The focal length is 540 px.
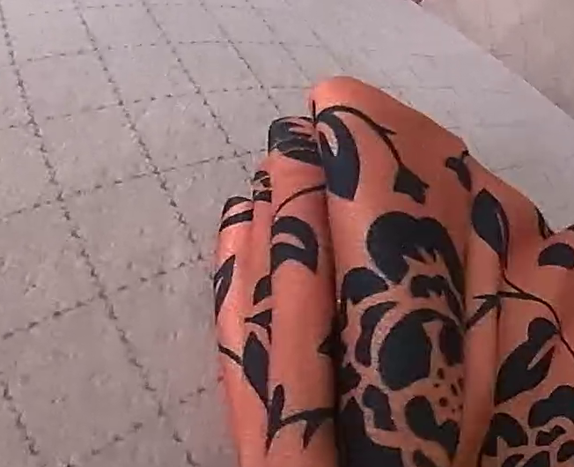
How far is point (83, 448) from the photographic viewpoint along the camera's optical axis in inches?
5.09

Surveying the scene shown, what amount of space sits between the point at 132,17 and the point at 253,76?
7.8cm

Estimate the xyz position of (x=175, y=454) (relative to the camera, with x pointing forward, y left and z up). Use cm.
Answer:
(13.9, 3.2, -6.0)

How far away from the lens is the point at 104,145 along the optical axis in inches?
8.09

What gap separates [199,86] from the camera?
25.8cm

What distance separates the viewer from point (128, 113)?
22.4cm

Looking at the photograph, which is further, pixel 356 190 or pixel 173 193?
pixel 173 193

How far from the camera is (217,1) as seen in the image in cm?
33.1

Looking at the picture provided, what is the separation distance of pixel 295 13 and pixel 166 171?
21.5 cm

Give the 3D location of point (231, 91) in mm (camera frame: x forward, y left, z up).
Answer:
(267, 29, 73)

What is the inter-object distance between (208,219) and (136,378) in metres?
0.072

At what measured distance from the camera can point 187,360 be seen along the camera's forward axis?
0.526 ft

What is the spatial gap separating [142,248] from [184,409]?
0.195 feet

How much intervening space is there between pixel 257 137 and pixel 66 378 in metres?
0.145

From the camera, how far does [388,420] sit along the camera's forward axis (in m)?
0.105

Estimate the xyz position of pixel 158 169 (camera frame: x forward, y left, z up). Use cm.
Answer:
(21.0, 5.0, 2.7)

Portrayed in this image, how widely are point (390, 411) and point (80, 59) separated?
0.215m

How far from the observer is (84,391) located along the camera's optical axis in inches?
5.53

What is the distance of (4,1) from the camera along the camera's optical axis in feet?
0.796
